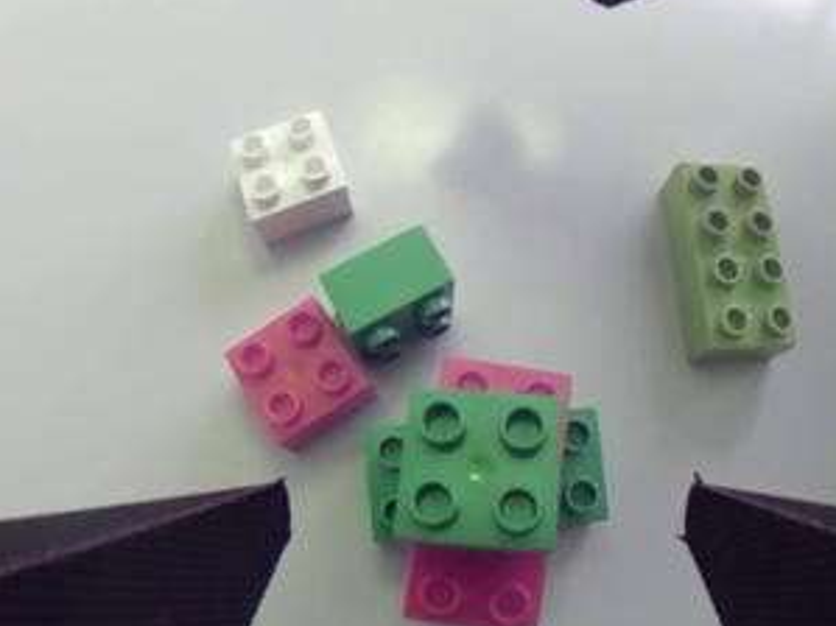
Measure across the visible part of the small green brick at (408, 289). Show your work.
Real size: about 3.2 cm
Edges: (339, 324), (449, 269)
Size in pixels = sqrt((449 - 339)^2 + (324 - 269)^2) = 123 px
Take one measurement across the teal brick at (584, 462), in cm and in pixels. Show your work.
Real size: about 3.0 cm
Edges: (584, 409), (584, 521)
Size in pixels = 521 - 409 = 112 px
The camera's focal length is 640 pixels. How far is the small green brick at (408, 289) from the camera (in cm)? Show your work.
Distance = focal length * real size / size in pixels = 640 * 3.2 / 123 = 16.7 cm
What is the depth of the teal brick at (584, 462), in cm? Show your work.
Distance = focal length * real size / size in pixels = 640 * 3.0 / 112 = 17.1 cm
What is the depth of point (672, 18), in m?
0.235
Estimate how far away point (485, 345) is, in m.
0.193
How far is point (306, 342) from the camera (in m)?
0.167
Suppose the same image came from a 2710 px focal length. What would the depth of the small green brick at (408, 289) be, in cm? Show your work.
Distance = focal length * real size / size in pixels = 2710 * 3.2 / 123 = 70.5 cm
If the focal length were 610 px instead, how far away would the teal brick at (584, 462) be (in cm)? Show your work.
Distance = focal length * real size / size in pixels = 610 * 3.0 / 112 = 16.3 cm
